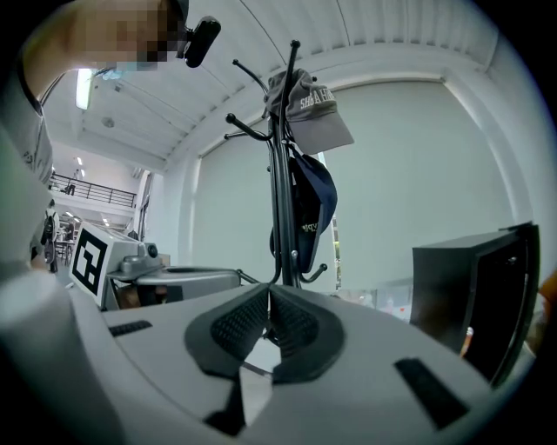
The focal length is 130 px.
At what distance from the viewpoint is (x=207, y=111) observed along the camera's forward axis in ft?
4.702

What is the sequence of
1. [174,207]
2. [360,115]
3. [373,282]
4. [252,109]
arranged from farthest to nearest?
[174,207], [252,109], [360,115], [373,282]

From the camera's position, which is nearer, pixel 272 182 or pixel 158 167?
pixel 272 182

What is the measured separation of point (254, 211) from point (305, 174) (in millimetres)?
972

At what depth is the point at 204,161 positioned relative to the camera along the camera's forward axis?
1.831 meters

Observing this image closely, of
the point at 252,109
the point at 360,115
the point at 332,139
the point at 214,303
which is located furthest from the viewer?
the point at 252,109

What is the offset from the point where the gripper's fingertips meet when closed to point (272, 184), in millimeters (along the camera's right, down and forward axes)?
(9, -138, 184)

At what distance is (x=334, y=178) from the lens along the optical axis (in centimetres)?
88.5

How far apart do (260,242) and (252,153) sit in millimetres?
949

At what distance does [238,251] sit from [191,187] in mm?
1300

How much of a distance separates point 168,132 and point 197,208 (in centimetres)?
145.9

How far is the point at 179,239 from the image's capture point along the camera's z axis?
4.978 feet

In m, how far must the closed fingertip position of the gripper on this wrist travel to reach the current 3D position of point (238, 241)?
1.186

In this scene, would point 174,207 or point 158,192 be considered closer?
point 174,207

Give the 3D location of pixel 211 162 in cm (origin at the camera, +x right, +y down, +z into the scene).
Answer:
(-86.2, -86.8, 170.2)

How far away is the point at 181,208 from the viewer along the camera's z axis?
1.592 m

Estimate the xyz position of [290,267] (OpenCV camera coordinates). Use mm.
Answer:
(33, 82, 230)

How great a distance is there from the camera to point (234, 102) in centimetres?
126.1

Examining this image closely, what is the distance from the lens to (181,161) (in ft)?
6.081

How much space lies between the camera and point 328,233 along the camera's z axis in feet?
2.874

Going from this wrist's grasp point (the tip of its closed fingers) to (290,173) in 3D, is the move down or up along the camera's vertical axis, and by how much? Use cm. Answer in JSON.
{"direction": "up", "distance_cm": 15.3}

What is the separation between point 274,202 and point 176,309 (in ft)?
0.828

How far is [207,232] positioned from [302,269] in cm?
151.9

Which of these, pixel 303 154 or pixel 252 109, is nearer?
pixel 303 154

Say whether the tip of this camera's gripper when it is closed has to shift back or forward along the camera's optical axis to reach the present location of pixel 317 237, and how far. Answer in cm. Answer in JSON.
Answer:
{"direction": "forward", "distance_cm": 11.0}

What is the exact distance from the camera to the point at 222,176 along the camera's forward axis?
4.965 feet

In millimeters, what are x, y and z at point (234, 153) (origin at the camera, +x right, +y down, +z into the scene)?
(-459, -849, 1478)
